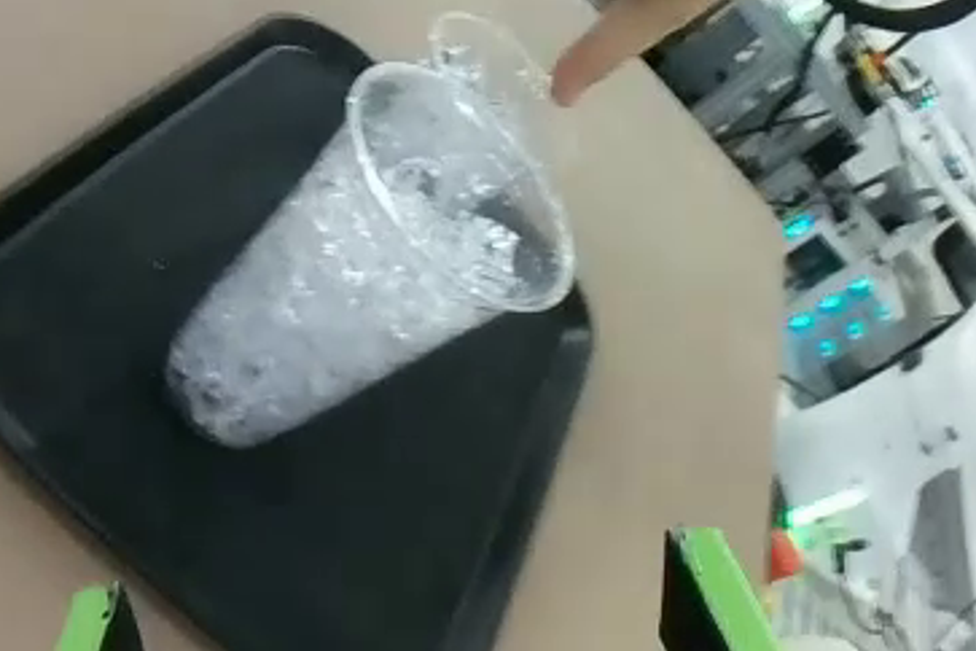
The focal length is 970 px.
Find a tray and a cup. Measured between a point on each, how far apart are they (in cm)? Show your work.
Tray: pixel (345, 555), depth ≈ 38.3 cm
Cup: pixel (350, 254), depth ≈ 27.9 cm
Offset in the image plane ≈ 11.7 cm
Depth offset = 38.3 − 27.9 = 10.4 cm
Distance = √(offset in the image plane² + depth offset²) = √(11.7² + 10.4²) = 15.7 cm
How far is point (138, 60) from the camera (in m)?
0.45
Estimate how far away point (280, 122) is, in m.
0.49
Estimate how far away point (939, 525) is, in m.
3.52
